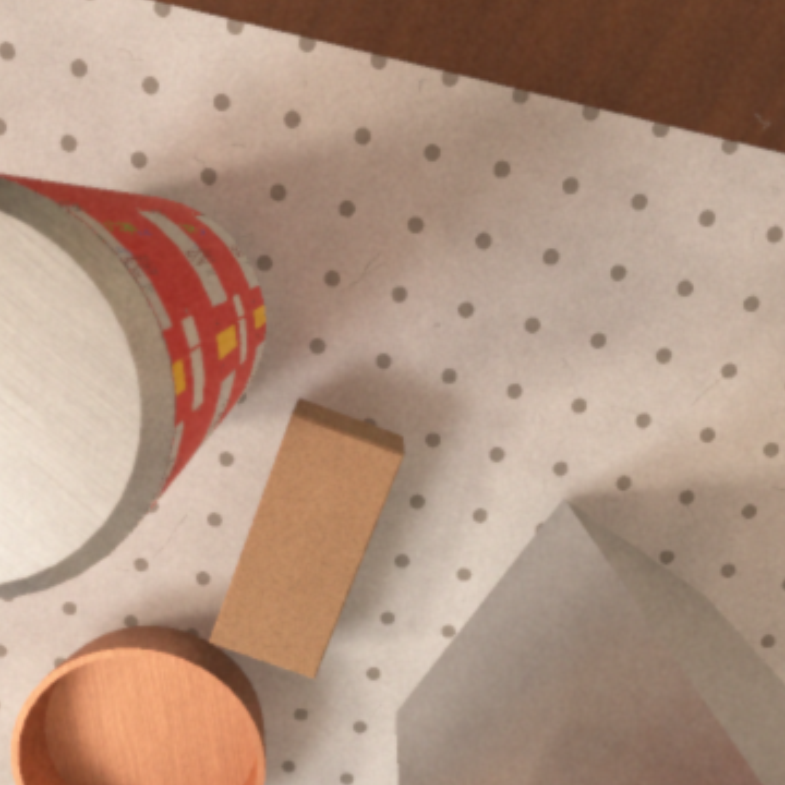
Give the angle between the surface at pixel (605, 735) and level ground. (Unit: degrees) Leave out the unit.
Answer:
90
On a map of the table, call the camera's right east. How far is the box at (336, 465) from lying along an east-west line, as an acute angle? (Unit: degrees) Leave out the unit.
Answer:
69
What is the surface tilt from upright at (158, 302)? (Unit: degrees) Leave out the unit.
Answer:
1
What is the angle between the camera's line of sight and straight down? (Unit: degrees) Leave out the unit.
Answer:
10
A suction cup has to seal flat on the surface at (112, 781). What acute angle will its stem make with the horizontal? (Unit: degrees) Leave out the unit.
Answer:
90
